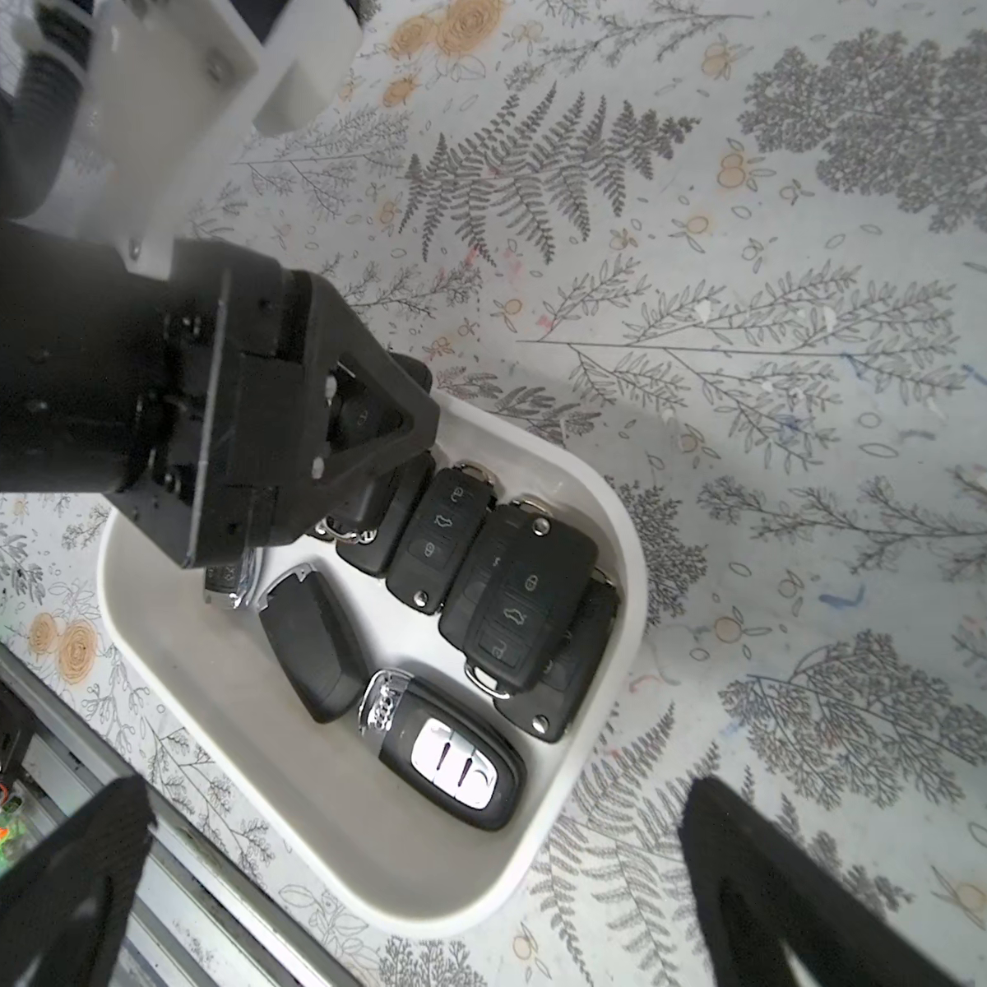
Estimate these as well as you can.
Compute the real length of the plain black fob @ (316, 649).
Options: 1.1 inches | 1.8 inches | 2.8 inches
2.8 inches
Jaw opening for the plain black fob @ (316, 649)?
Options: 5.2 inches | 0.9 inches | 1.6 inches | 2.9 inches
1.6 inches
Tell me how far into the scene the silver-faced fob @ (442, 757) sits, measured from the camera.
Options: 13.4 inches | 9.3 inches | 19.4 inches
9.3 inches
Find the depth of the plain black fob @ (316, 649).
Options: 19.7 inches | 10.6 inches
10.6 inches
